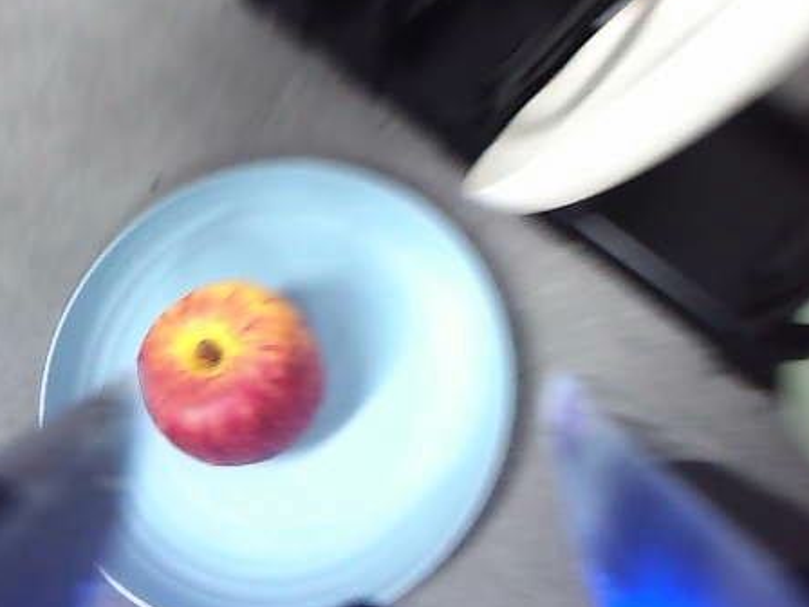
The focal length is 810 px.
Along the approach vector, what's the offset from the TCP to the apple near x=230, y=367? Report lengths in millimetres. 150 millimetres ahead.
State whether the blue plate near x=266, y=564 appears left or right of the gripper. My answer: left.
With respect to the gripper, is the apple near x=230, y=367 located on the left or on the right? My answer: left.
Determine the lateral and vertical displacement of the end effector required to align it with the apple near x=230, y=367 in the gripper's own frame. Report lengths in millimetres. It's 44 millimetres left and 83 millimetres down.
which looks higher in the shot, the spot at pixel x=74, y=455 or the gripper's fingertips The gripper's fingertips are higher in the shot.
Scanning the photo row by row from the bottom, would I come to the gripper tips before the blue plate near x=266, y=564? No.
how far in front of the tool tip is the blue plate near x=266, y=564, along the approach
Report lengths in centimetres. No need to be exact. Approximately 15 centimetres.
